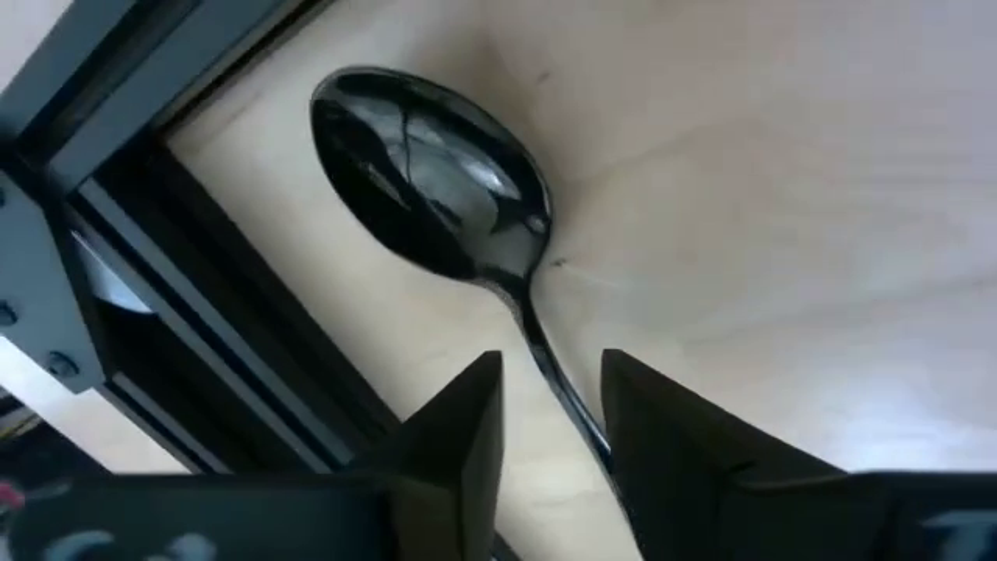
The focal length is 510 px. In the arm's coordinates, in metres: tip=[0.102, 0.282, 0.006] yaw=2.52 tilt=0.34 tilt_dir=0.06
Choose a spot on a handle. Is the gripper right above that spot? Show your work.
Handle: pixel (549, 366)
Where the gripper would land: (562, 331)
Error right in the image ≈ -0.002 m
Error up in the image ≈ -0.009 m
Image right, in the arm's axes = (cos(yaw), sin(yaw)) = (cos(2.52), sin(2.52)) = (-0.813, 0.582)
Image up, in the arm's axes = (-sin(yaw), cos(yaw)) = (-0.582, -0.813)
Move = error right × image right + error up × image up = -0.002 × (-0.813, 0.582) + (-0.009) × (-0.582, -0.813) = (0.007, 0.006) m
Goal = tip + move = (0.102, 0.282) + (0.007, 0.006) = (0.109, 0.288) m
Distance to move = √(0.007² + 0.006²) = 0.009 m
Lined up (within 0.02 m)? 0.009 < 0.02, so yes
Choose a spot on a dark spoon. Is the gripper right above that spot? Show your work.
Dark spoon: pixel (429, 172)
Where the gripper would land: (562, 331)
Error right in the image ≈ -0.024 m
Error up in the image ≈ 0.043 m
Image right, in the arm's axes = (cos(yaw), sin(yaw)) = (cos(2.52), sin(2.52)) = (-0.813, 0.582)
Image up, in the arm's axes = (-sin(yaw), cos(yaw)) = (-0.582, -0.813)
Move = error right × image right + error up × image up = -0.024 × (-0.813, 0.582) + 0.043 × (-0.582, -0.813) = (-0.006, -0.049) m
Goal = tip + move = (0.102, 0.282) + (-0.006, -0.049) = (0.096, 0.233) m
Distance to move = √((-0.006)² + (-0.049)²) = 0.049 m
Lined up (within 0.02 m)? 0.049 ≥ 0.02, so no
